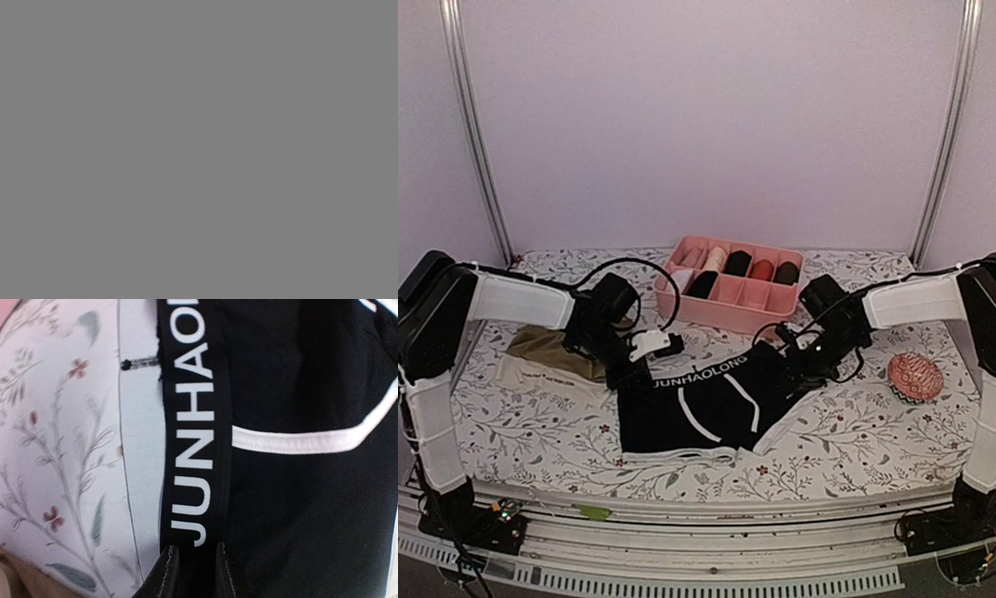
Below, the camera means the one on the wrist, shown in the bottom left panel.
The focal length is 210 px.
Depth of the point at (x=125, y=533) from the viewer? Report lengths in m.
Maybe 0.095 meters.
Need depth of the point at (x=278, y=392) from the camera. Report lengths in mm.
The point at (x=278, y=392) sits about 99 millimeters away.
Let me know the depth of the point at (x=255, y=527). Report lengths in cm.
Somewhere near 9.7 centimeters.
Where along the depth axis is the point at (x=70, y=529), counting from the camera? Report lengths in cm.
I'd estimate 9.4 centimeters.
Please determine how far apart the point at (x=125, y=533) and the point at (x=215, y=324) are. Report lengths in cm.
11.4 centimeters or so.
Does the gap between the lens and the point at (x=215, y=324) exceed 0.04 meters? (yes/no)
yes
